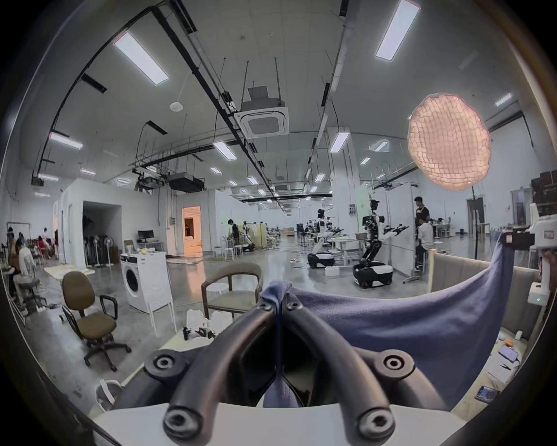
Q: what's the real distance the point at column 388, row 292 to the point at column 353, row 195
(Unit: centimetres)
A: Estimated: 457.1 cm.
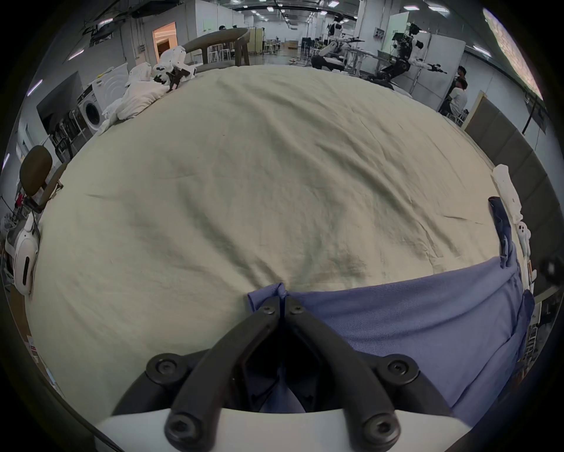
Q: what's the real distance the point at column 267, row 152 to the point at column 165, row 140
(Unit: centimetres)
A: Estimated: 16.0 cm.
